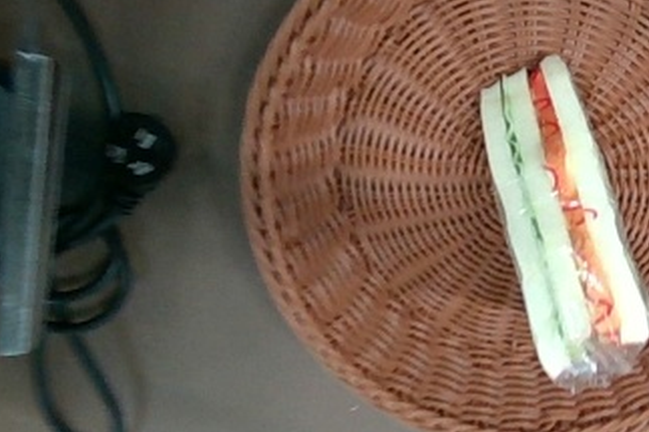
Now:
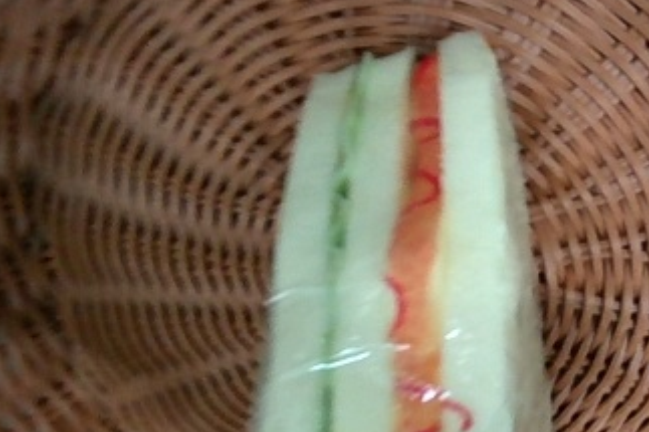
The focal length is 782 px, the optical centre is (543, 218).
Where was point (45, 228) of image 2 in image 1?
[349, 198]
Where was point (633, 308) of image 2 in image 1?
out of view
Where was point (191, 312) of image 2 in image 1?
[431, 225]
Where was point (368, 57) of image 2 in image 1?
[504, 76]
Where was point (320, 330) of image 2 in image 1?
[523, 196]
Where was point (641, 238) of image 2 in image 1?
out of view
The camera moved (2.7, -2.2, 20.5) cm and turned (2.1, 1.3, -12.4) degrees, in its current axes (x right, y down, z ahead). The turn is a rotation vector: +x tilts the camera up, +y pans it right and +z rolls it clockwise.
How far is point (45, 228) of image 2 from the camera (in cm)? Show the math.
Same point in image 1: (349, 198)
Lens distortion: small
With the camera's turn undone = (349, 198) rotated by (-2.1, -1.3, 12.4) degrees = (336, 183)
Disparity in x = 336 - 45 = 291 px
Pixels from centre = 336 - 543 = -207 px
Depth = (focal length × move right - pixels from centre × move ahead) / disparity = (782 × 2.7 - (-207) × 20.5) / 291 = (2111.4 - (-4243.5)) / 291 = 6354.9 / 291 = 21.8 cm
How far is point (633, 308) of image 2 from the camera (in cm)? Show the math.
Same point in image 1: out of view, so can't triangulate
Depth ≈ 21.1 cm
